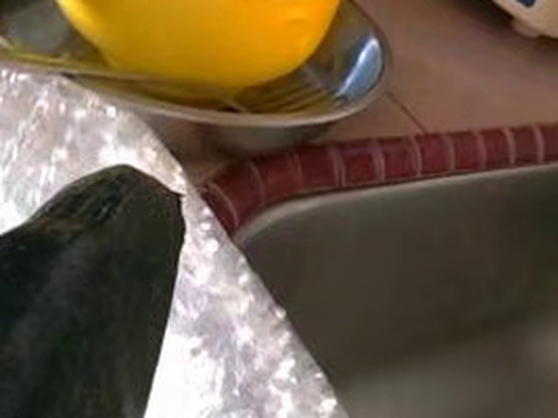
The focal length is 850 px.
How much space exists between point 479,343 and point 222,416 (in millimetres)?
309

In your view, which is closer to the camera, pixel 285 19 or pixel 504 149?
pixel 285 19

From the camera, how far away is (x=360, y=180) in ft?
1.069

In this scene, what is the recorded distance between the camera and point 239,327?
184 millimetres

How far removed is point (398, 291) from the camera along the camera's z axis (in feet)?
1.259

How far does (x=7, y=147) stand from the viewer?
0.706 feet

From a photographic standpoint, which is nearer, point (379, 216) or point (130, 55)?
point (130, 55)

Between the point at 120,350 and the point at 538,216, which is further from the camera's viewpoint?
the point at 538,216

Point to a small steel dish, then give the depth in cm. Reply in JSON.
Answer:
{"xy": [314, 80], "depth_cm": 32.8}

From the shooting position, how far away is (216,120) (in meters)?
0.263

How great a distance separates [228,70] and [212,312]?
126 millimetres

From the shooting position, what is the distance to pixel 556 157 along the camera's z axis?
388 millimetres

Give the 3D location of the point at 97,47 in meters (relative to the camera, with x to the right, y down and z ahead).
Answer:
(-0.062, -0.056, 0.299)

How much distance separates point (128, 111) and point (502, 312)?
27.1 centimetres

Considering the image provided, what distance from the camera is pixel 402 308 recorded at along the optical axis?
395mm

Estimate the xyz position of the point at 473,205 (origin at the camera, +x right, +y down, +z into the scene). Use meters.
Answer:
(0.088, -0.002, 0.373)

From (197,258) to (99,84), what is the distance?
76 millimetres

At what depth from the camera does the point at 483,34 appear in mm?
453
